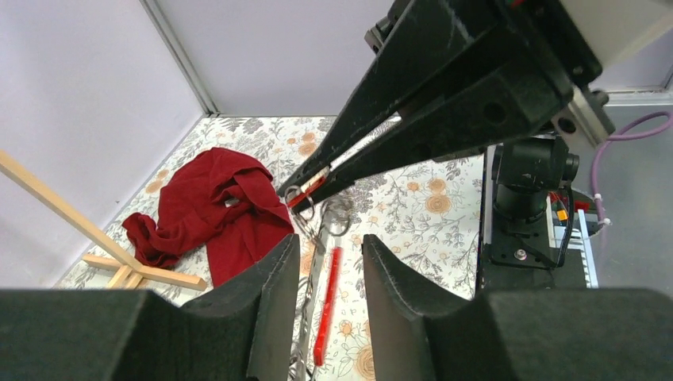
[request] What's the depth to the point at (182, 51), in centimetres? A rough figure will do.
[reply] 84
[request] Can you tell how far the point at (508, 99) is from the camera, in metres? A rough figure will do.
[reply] 0.09
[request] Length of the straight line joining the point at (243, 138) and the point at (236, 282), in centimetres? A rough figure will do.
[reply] 75
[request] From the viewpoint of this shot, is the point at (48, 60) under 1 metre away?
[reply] yep
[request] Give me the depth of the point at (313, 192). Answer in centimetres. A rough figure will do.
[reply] 16
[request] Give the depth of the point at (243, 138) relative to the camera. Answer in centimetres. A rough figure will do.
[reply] 80
